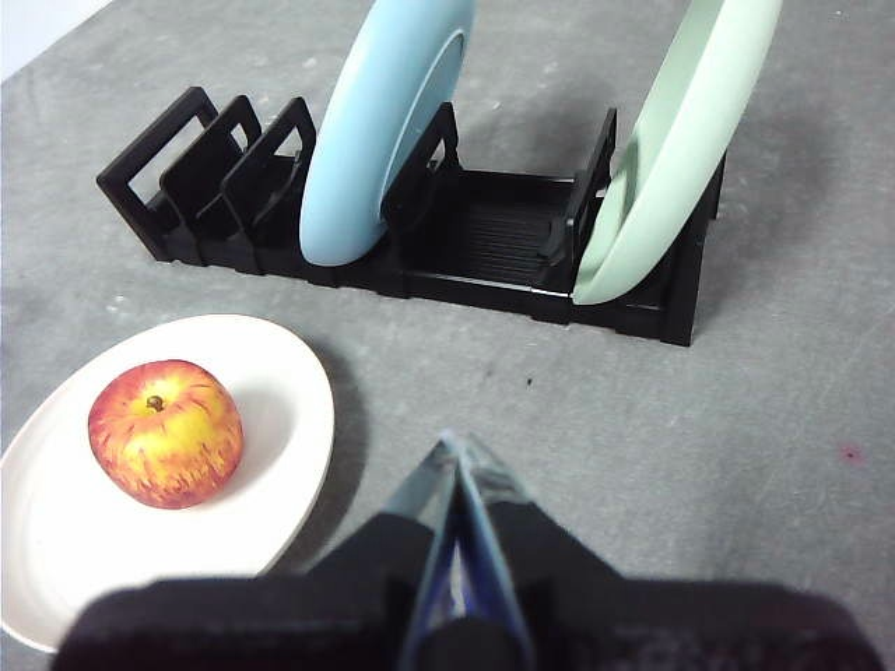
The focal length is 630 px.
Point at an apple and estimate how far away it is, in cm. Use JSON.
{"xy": [162, 425], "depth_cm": 30.7}
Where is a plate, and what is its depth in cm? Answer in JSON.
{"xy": [81, 541], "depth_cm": 34.3}
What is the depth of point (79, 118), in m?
0.68
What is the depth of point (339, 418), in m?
0.37
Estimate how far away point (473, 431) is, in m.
0.35
